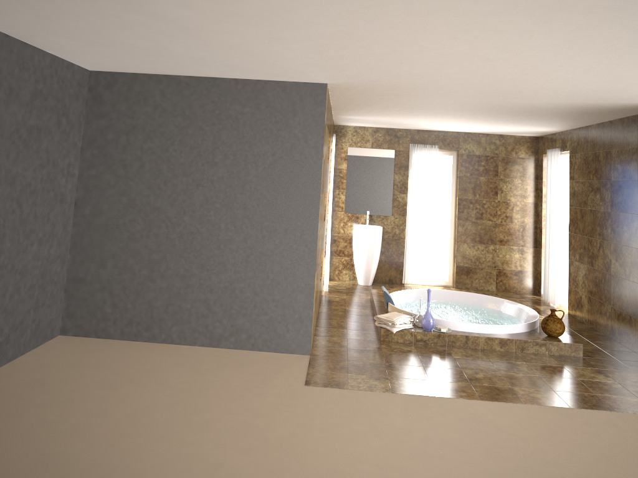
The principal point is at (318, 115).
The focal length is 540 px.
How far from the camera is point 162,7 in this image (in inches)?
121

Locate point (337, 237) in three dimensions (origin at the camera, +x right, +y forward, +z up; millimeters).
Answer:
(298, 8718, -1980)

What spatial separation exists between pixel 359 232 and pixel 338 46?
515cm

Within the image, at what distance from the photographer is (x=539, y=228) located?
28.0 ft

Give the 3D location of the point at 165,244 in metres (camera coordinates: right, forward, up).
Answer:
(-1.44, 5.04, -1.21)

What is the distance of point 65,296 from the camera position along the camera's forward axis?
5.02 m

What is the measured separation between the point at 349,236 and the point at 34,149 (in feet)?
17.8

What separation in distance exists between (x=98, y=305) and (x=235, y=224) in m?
1.48

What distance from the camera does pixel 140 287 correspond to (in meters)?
5.00

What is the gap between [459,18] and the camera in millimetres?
2938

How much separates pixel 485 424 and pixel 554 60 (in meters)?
2.53

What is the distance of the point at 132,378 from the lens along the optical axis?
407cm

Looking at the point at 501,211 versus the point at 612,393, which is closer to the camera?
the point at 612,393

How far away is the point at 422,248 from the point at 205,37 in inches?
240

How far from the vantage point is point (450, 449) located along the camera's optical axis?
3.29 m

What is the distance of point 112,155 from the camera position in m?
5.16

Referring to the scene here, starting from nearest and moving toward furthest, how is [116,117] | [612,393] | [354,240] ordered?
[612,393], [116,117], [354,240]

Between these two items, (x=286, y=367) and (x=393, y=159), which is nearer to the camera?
(x=286, y=367)

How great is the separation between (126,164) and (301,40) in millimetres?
2508

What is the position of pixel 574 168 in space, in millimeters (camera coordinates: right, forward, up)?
(3485, 7338, -724)

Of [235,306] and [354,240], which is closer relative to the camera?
[235,306]

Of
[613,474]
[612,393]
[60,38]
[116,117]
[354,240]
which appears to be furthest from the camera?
[354,240]

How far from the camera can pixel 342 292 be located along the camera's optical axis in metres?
7.70
